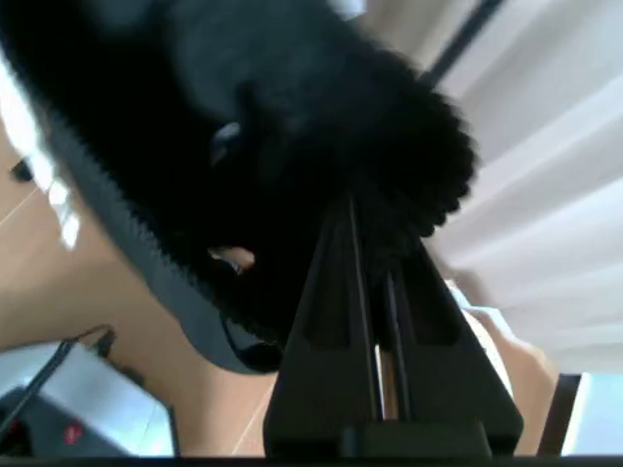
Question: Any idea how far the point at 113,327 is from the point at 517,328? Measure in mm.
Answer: 1187 mm

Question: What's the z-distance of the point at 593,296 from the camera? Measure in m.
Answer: 0.955 m

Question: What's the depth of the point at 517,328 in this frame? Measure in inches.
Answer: 52.1 in

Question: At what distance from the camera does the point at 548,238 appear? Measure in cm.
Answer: 85.5 cm

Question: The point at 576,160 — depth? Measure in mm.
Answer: 687 mm

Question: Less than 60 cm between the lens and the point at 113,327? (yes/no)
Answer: No

